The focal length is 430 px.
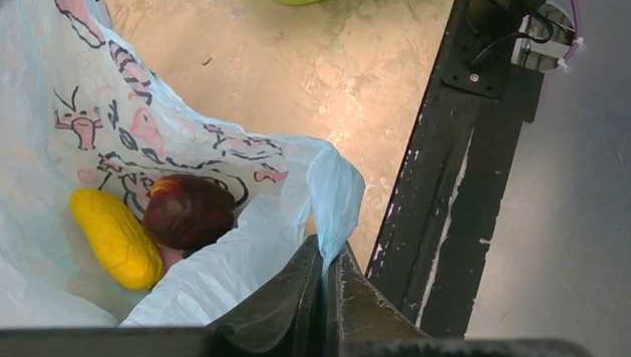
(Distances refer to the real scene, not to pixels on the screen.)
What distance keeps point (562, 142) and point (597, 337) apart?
0.204m

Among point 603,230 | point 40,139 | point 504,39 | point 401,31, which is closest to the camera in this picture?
point 40,139

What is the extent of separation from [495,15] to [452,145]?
14.5 cm

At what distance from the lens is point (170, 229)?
0.414 meters

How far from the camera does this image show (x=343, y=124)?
489 millimetres

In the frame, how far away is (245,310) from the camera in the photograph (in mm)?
86

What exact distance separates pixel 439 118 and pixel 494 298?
7.89 inches

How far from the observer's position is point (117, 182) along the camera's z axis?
439 millimetres

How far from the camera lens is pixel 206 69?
0.518m

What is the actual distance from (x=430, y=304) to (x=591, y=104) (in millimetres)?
291

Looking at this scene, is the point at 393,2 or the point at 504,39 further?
the point at 393,2

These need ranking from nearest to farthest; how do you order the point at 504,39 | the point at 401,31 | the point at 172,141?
the point at 172,141 < the point at 504,39 < the point at 401,31

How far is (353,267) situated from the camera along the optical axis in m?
0.111

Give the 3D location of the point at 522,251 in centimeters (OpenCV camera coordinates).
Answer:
(21.5, 7.6, 43.1)

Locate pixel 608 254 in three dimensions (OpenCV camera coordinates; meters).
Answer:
(0.305, 0.079, 0.422)

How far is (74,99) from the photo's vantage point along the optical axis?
369 mm

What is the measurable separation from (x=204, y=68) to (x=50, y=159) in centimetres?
19.9

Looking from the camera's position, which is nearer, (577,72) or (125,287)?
(125,287)

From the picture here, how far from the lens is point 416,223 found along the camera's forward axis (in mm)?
450

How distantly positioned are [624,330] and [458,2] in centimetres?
40.6

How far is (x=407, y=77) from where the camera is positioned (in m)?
0.497

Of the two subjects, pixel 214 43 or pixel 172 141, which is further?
pixel 214 43

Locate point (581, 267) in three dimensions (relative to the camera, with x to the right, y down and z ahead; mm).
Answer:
(275, 92, 422)
